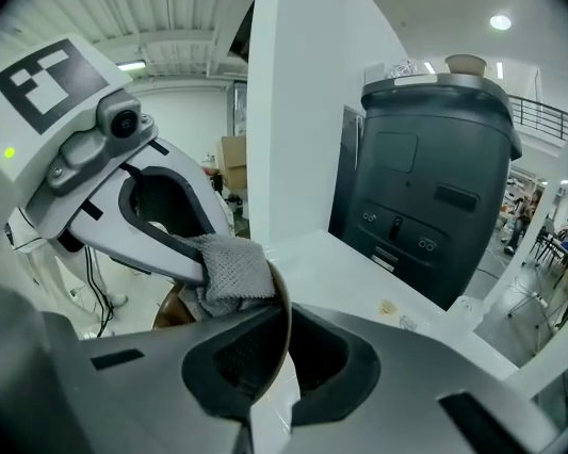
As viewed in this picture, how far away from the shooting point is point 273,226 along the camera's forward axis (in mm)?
468

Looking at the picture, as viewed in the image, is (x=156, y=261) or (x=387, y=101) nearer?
(x=156, y=261)

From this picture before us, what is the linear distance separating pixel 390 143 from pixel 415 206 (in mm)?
225

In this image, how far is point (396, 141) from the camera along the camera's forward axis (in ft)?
1.375

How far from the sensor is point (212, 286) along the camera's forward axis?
0.088 meters

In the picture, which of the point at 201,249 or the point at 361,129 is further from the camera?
the point at 361,129

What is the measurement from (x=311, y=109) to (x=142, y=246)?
18.40 inches

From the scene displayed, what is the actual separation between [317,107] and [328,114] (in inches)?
1.83

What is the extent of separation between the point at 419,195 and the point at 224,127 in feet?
10.958

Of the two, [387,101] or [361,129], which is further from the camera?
[361,129]

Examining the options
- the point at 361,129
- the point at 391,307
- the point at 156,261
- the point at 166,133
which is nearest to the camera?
the point at 156,261

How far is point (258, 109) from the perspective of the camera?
38.7cm

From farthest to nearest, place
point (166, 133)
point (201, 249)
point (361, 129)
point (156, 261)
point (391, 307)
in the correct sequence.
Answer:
point (166, 133) → point (361, 129) → point (391, 307) → point (201, 249) → point (156, 261)

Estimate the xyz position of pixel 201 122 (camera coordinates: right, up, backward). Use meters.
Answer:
(-1.562, 1.981, -2.544)

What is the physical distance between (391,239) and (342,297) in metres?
0.321

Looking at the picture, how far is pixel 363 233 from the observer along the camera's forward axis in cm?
61.4

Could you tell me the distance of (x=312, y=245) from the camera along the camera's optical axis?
19.48 inches

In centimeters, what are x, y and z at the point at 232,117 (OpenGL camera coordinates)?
(-67.6, 142.8, -182.0)

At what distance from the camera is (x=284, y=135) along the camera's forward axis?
0.372 meters

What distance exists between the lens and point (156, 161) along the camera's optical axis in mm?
94

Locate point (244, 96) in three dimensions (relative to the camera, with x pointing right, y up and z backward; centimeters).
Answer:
(-50.8, 165.2, -167.9)

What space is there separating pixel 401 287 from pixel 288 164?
42.0 centimetres

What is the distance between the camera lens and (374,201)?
547 millimetres
